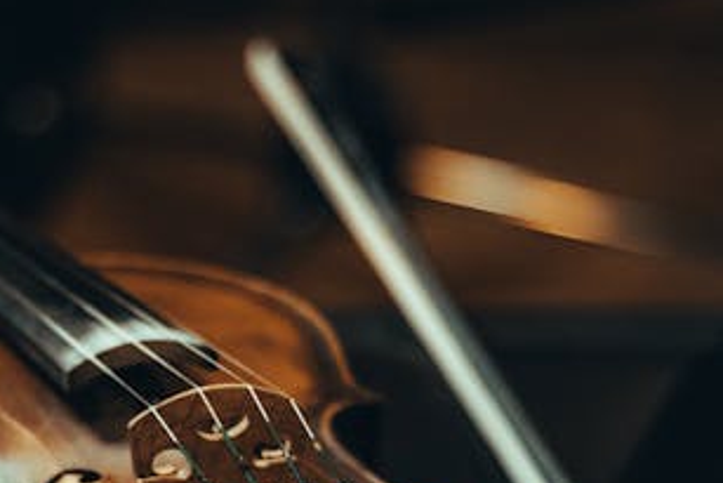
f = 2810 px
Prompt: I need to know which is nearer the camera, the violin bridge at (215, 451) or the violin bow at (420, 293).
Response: The violin bridge

